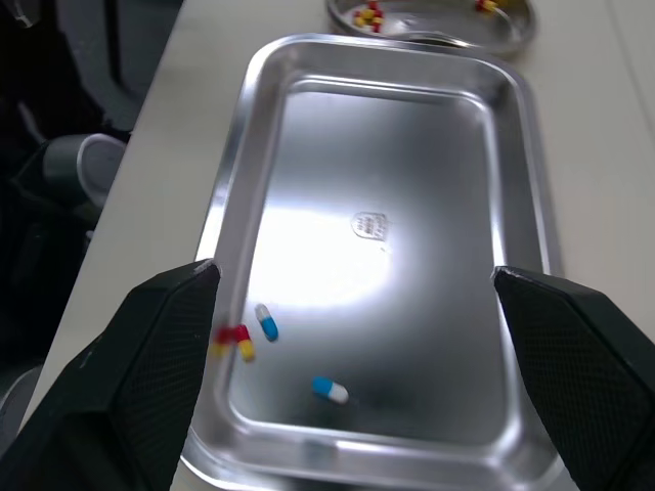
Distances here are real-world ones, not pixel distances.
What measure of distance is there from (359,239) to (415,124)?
0.355 ft

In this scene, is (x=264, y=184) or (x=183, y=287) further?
(x=264, y=184)

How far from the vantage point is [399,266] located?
0.252 m

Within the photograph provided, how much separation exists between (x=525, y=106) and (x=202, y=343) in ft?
0.925

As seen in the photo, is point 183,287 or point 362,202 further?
point 362,202

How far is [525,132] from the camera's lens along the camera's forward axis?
271 mm

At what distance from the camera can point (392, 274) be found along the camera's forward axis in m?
0.249

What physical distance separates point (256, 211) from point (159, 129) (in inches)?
4.15

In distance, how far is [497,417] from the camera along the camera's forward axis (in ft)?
0.710

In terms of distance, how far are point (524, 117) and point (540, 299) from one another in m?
0.239

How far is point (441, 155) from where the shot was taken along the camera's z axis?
11.43 inches

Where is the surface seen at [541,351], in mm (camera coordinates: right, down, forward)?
(43, 21, 81)

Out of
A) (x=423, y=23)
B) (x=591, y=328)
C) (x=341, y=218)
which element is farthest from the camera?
(x=423, y=23)

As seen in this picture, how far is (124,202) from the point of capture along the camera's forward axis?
266 mm

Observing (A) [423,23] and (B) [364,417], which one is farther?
(A) [423,23]

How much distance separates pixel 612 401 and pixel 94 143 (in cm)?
47.6

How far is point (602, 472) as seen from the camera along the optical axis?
0.065 m

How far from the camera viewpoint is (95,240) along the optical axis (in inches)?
10.04

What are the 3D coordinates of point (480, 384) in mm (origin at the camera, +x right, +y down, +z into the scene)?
(85, 76, 223)

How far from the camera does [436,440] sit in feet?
0.692

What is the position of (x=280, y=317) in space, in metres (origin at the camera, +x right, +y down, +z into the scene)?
(-0.029, 0.040, 0.234)

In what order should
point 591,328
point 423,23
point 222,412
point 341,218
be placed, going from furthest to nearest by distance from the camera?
point 423,23 → point 341,218 → point 222,412 → point 591,328

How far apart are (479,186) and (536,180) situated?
0.039 m
